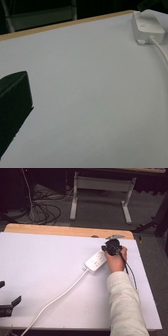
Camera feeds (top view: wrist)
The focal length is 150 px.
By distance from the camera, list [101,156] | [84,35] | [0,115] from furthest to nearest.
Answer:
[84,35] → [101,156] → [0,115]

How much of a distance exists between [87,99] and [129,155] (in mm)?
101

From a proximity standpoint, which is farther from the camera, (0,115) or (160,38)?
(160,38)

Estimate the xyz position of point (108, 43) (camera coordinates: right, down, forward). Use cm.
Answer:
(6.5, -10.9, 40.2)

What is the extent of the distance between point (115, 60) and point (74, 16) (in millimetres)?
1663

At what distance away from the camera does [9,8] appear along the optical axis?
5.123 feet

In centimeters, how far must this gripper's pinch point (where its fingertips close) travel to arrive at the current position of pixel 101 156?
9.8

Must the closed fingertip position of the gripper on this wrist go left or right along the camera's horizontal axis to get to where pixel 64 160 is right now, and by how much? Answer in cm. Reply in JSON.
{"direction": "left", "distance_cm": 3.8}

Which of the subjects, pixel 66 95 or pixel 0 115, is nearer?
pixel 0 115

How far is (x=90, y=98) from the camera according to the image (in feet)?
0.793

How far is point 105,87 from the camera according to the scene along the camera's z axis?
0.261 meters

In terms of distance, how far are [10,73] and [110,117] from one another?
0.691ft

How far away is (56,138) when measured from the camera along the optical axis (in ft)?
0.616

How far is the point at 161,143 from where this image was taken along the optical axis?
0.176 m

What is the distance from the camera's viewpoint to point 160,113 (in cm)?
21.3

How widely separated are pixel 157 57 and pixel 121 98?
17.2 cm

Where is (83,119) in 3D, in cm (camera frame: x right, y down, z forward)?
(-0.1, 4.9, 21.0)

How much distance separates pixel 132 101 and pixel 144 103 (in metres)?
0.018

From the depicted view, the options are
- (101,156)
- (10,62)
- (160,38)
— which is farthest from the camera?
(160,38)

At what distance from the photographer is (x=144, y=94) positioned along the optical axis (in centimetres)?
24.3

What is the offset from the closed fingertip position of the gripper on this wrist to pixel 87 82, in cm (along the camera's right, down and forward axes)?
(-0.9, -0.5, 16.3)

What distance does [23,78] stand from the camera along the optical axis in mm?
83

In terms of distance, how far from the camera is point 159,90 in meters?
0.250

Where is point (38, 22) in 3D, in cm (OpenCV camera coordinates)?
(-50.5, -69.7, 173.6)

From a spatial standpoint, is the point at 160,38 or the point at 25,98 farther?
the point at 160,38

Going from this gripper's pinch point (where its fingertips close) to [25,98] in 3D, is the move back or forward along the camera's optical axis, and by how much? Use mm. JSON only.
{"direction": "back", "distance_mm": 26}

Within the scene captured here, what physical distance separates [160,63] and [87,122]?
8.60 inches
